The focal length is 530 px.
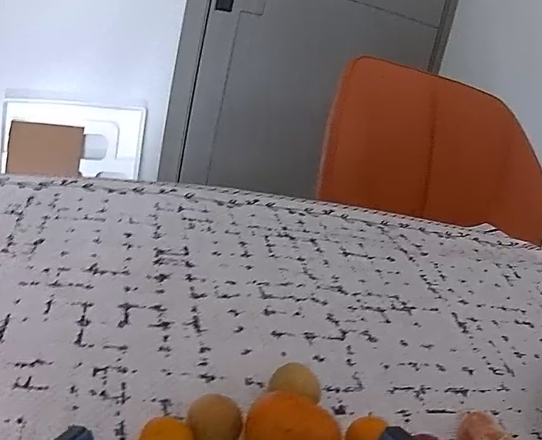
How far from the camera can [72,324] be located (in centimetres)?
27.2

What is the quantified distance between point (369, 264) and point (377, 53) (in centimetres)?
145.3

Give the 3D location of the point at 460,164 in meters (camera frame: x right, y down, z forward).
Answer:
(0.328, -0.105, 0.878)

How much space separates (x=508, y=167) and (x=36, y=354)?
85.6 cm

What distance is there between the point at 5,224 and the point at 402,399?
30.6cm

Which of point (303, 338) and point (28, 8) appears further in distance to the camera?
point (28, 8)

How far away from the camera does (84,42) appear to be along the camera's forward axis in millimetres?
1520

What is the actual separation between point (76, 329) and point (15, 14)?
152.4 centimetres

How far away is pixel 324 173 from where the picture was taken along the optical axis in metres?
0.72

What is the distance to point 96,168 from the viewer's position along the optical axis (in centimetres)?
164.5

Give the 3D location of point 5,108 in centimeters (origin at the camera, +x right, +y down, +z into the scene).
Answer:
(-83.0, -38.5, 150.7)

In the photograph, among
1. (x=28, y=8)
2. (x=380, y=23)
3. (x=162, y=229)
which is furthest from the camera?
(x=380, y=23)

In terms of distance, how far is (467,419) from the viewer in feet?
0.85

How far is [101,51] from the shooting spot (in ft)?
5.06

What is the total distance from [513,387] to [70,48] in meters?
1.57

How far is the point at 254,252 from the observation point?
40.4 cm

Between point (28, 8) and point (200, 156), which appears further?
point (200, 156)

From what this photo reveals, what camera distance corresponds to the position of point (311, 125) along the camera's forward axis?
1773 millimetres

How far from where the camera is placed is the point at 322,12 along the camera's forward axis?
64.04 inches

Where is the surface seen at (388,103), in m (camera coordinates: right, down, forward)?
(0.182, -0.185, 0.796)

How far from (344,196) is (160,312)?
46.8 centimetres

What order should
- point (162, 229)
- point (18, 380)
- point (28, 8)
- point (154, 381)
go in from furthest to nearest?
point (28, 8), point (162, 229), point (154, 381), point (18, 380)

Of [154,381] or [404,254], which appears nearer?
[154,381]
